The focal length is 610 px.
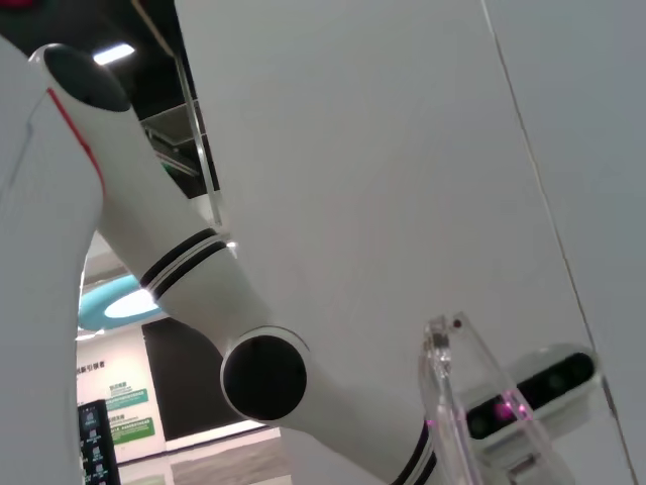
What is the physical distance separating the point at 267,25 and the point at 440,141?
0.923 feet

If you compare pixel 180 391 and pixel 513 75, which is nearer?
pixel 513 75

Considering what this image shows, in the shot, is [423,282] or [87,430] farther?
[87,430]

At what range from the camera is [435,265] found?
73.4cm

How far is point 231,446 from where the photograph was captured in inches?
263.41

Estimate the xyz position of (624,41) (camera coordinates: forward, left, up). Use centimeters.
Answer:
(69.6, -33.2, 22.8)

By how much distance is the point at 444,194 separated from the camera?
736mm

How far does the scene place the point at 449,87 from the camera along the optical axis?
743mm

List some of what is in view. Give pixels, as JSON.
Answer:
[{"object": "glasses", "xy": [454, 375]}]

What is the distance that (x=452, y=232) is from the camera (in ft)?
2.40

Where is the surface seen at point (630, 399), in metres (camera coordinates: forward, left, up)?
(0.676, -0.329, -0.170)

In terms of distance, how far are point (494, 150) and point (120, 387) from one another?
703.7 centimetres

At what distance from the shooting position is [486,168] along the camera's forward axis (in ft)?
2.38

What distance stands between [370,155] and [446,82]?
4.93 inches

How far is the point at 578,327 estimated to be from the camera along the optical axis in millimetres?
692

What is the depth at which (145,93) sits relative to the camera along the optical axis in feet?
14.89

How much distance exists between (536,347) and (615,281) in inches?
4.43

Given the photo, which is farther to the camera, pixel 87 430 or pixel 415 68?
pixel 87 430
